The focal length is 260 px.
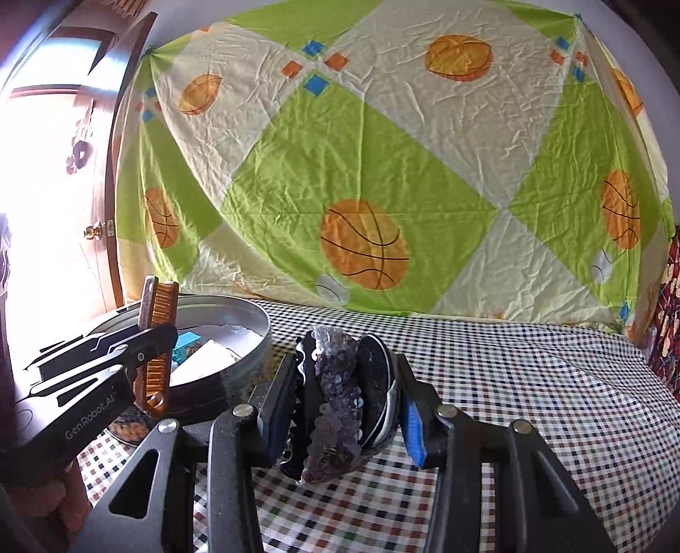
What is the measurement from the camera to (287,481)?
0.159 metres

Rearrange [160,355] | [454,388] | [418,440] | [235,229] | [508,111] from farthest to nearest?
[235,229] → [508,111] → [454,388] → [160,355] → [418,440]

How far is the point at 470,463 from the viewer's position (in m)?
0.050

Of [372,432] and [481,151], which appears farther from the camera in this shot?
[481,151]

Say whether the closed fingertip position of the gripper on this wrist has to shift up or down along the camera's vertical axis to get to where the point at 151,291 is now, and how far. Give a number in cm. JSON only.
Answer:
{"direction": "up", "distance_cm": 3.7}

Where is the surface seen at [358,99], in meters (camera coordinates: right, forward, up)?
(0.026, 0.362, 0.336)

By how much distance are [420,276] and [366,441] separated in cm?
38.4

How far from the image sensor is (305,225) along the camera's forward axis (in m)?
0.456

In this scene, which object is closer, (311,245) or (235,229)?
(311,245)

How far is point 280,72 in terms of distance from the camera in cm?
36.8

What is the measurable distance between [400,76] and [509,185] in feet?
0.876

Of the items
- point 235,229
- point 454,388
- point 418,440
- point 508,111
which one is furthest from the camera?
point 235,229

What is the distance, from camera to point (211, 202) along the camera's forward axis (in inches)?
19.70

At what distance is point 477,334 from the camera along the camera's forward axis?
399 mm

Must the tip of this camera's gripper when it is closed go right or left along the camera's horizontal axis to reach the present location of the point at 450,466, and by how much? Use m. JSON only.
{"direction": "right", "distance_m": 0.026}

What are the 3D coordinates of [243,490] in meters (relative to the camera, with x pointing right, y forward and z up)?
(-0.023, 0.045, -0.046)

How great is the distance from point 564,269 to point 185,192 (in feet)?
2.696

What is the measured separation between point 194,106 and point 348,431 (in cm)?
68.9

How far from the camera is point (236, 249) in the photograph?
20.75 inches

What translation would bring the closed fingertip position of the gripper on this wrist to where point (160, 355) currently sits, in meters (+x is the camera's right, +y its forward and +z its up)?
(-0.117, 0.004, -0.003)

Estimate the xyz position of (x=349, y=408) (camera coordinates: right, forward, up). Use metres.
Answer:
(0.003, 0.095, -0.045)

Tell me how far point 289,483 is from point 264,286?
43.7 cm

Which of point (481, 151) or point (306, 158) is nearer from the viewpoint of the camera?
point (481, 151)

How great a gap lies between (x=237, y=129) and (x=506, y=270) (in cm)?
58.0

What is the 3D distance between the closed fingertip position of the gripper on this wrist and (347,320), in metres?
0.329

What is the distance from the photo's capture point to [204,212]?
51.7 centimetres

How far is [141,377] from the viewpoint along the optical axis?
0.128 metres
